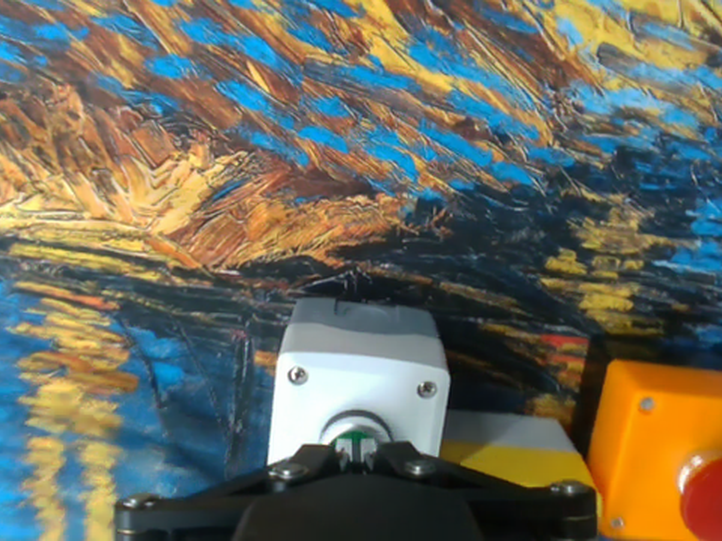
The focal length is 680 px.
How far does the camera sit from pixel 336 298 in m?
0.337

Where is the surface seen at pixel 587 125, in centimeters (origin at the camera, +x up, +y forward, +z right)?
(6.6, 31.0, 10.4)

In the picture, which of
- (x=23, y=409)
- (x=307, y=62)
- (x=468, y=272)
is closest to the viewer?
(x=307, y=62)

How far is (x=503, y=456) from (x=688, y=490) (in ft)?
0.253

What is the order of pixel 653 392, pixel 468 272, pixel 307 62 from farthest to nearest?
pixel 468 272, pixel 307 62, pixel 653 392

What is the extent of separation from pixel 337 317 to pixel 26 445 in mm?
186

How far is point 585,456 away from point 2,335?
0.303 meters

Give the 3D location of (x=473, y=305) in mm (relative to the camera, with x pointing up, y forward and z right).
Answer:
(-18, 336, 56)

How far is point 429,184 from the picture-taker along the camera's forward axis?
319 mm

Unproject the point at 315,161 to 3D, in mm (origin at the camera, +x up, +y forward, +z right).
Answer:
(51, 317, -21)

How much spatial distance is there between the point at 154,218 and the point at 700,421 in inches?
10.20

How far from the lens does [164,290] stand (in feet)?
1.107

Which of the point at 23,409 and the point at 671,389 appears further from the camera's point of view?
the point at 23,409

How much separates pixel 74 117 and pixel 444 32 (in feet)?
0.563

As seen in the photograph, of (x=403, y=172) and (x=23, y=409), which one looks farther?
(x=23, y=409)

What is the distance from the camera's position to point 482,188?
12.57 inches

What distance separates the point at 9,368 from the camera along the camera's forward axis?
350 millimetres

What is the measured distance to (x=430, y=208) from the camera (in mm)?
323

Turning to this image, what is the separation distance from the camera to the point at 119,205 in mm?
323

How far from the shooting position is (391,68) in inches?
11.94

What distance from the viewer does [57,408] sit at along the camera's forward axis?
0.357 metres

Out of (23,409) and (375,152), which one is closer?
(375,152)
